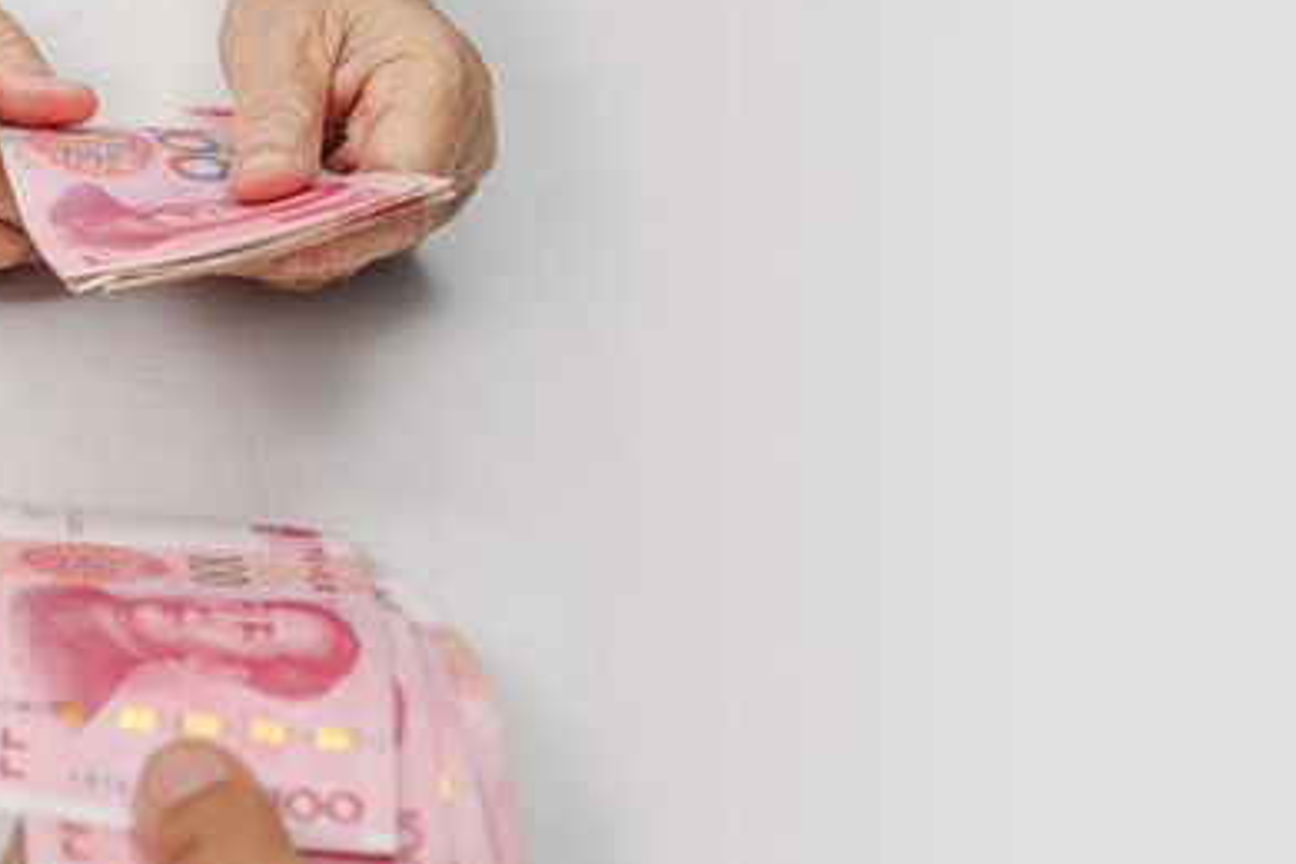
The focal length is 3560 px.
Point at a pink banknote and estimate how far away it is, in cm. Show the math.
Position in the image: (174, 201)
Edge pixels: (14, 197), (443, 197)
Size in the image = 443 - 14 = 429 px
True size ≈ 8.3 cm
Distance = focal length * true size / size in the image = 3560 * 8.3 / 429 = 68.9 cm
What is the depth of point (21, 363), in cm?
73.0
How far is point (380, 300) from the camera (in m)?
0.75
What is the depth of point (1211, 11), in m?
0.84
